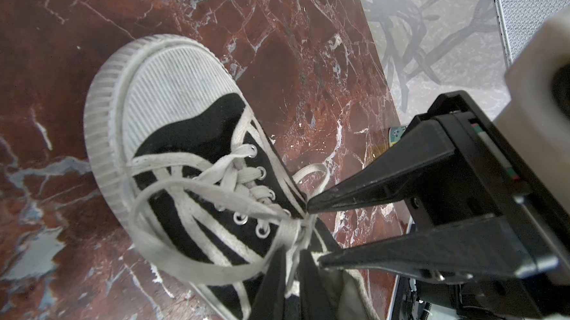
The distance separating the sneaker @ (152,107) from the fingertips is 9.7 centimetres.
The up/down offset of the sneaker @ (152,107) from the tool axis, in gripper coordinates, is 5.1 centimetres up.
